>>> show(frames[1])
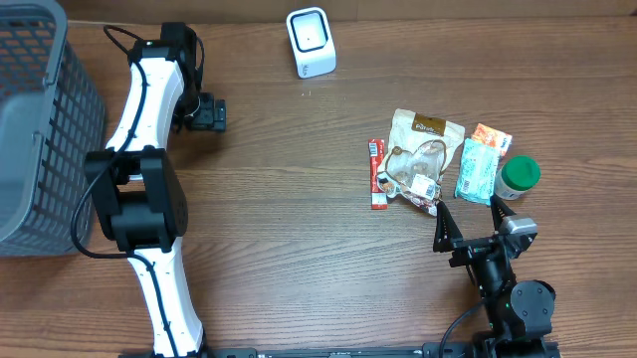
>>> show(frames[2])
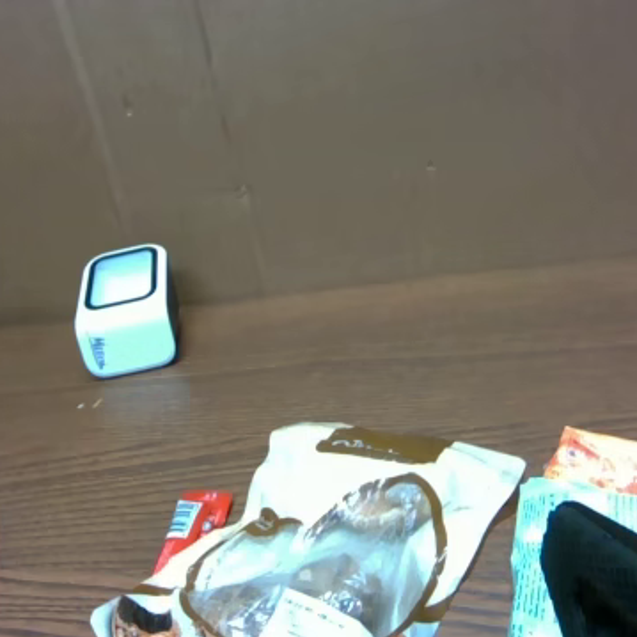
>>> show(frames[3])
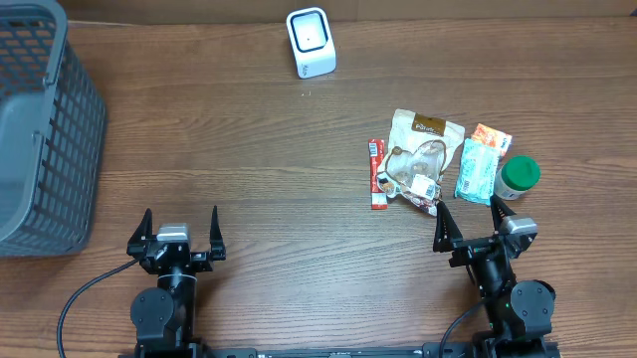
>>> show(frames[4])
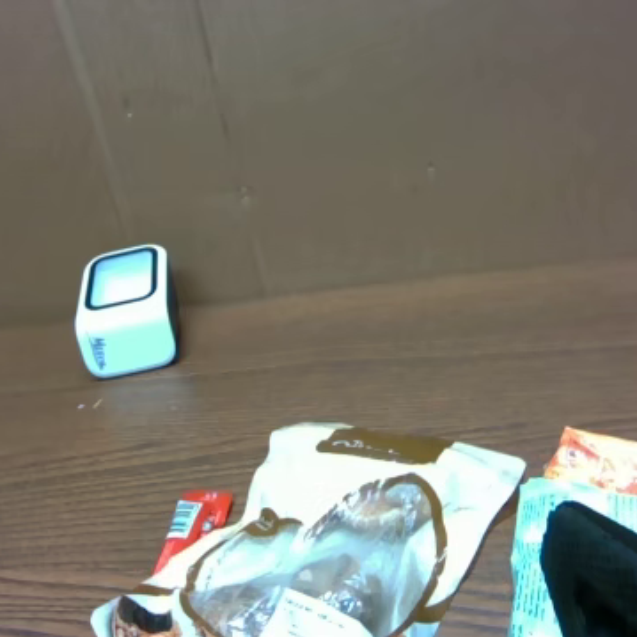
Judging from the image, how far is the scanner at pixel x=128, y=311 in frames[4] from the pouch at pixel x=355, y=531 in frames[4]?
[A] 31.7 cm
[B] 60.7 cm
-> A
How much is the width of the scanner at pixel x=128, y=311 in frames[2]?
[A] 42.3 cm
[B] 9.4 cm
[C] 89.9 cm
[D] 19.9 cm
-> B
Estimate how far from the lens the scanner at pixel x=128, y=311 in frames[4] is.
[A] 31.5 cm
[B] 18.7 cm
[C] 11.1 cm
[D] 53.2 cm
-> D
